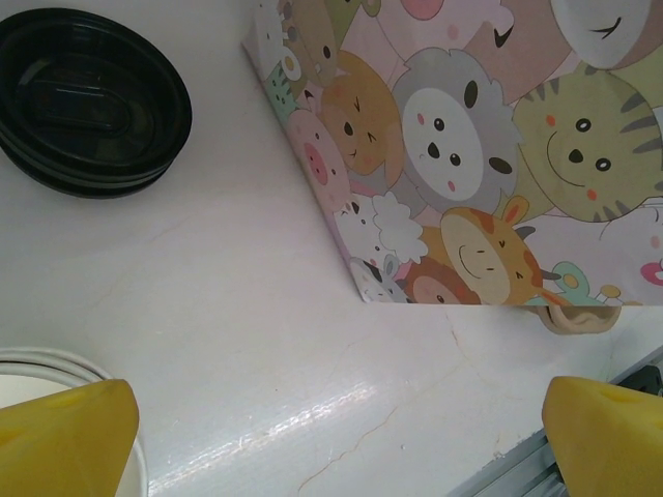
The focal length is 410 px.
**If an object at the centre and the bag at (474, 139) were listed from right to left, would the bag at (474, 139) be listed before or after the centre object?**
Before.

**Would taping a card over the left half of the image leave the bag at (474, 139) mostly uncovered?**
Yes.

